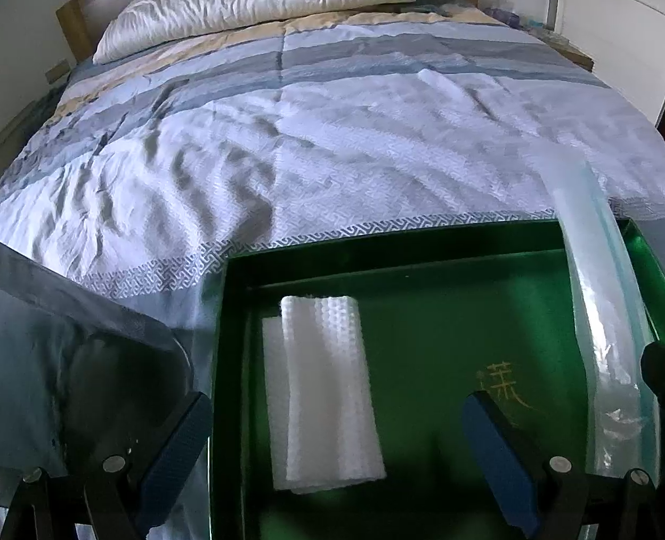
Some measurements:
Work out which of the point at (126, 299) and the point at (497, 145) is closer to the camera. I'd say the point at (126, 299).
Find the distance between the point at (518, 116) and the camera. (in m) Maybe 0.313 m.
Check which of the point at (397, 462) and the point at (151, 277) is farther from the camera. The point at (151, 277), by depth.
The point at (298, 390) or the point at (207, 252): which one is farther away from the camera? the point at (207, 252)
need distance the point at (126, 299) to the point at (518, 116)
(in m) The distance is about 0.439 m.
